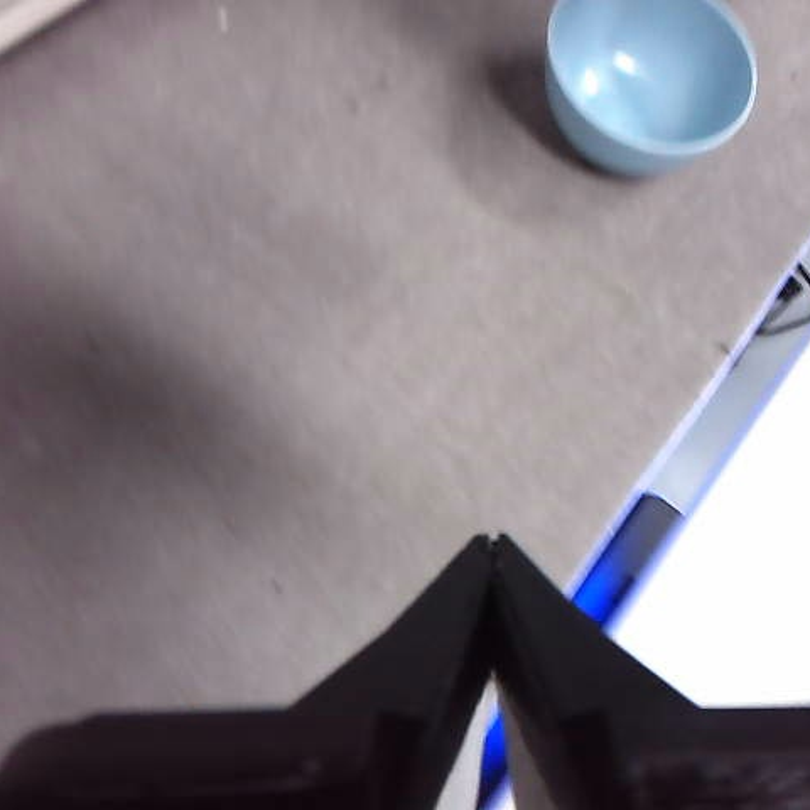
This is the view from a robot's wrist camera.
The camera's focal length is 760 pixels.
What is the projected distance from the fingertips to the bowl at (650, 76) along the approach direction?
0.413 m
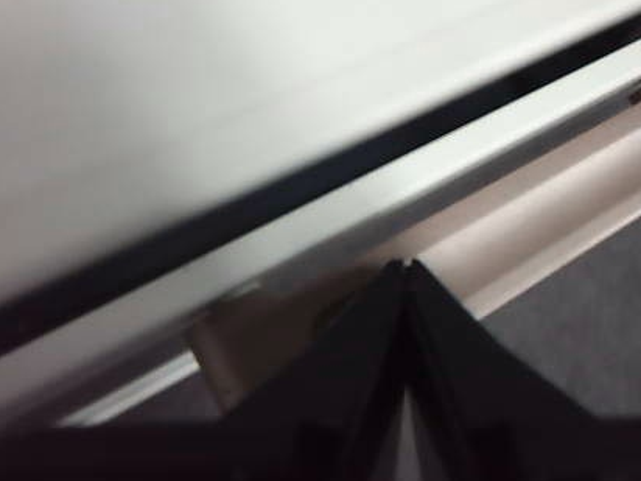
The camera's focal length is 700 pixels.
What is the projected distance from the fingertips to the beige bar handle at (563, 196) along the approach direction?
0.029 m
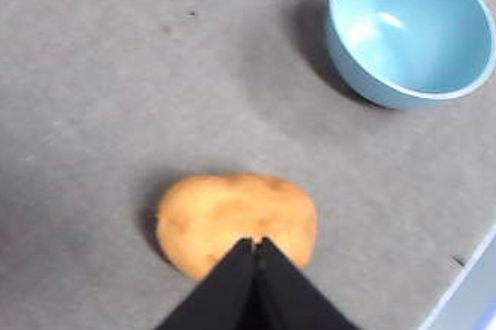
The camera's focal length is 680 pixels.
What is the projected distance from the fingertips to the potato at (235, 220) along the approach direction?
0.227 m
